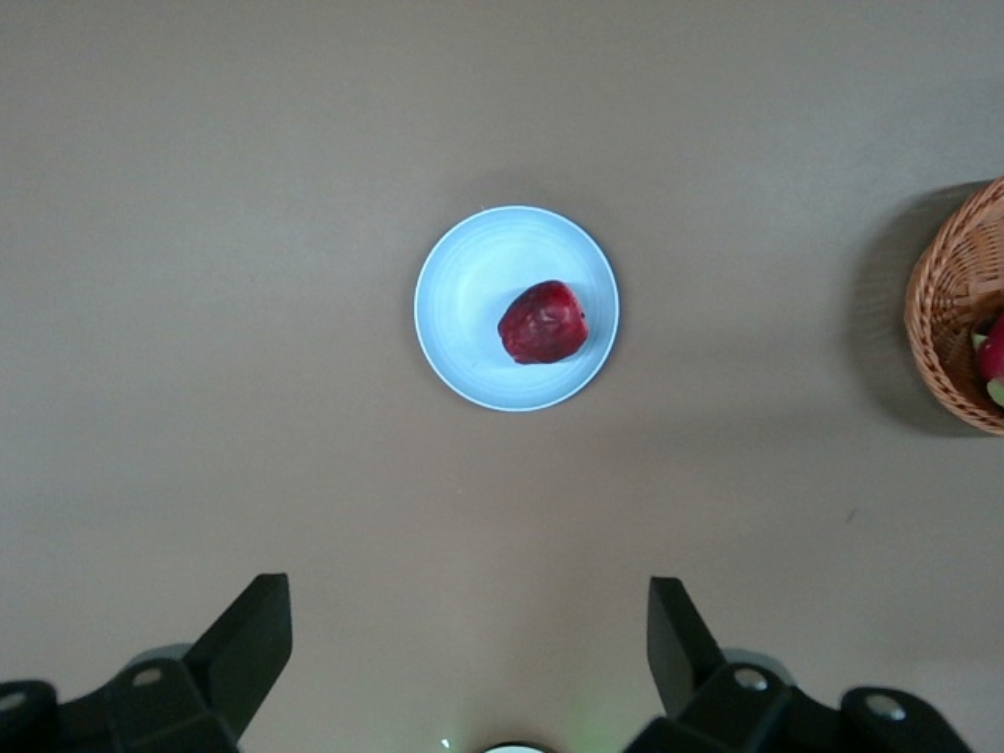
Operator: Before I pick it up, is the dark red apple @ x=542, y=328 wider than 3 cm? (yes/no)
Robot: Yes.
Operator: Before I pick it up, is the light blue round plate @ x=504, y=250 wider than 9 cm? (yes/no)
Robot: Yes.
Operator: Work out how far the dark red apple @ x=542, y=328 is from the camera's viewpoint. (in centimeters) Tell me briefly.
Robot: The dark red apple @ x=542, y=328 appears at a camera distance of 55.9 cm.
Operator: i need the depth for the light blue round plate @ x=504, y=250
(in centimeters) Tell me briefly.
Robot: The estimated depth of the light blue round plate @ x=504, y=250 from the camera is 60.1 cm.
